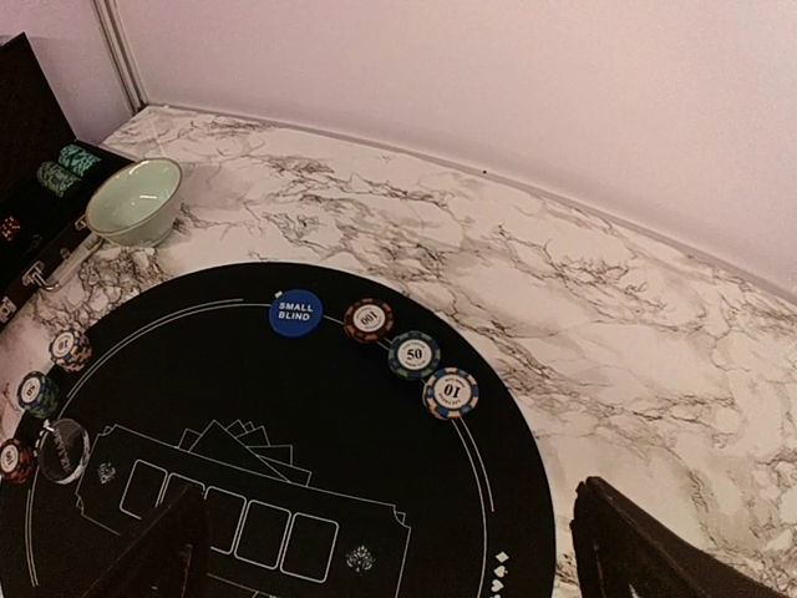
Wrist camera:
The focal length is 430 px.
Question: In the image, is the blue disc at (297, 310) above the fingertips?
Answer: yes

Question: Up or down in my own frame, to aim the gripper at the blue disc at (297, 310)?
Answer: down

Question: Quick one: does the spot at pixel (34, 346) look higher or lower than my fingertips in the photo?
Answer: higher

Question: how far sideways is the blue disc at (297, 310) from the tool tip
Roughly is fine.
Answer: left 8 centimeters

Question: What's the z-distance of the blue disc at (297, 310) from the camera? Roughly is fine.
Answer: ~37 centimeters

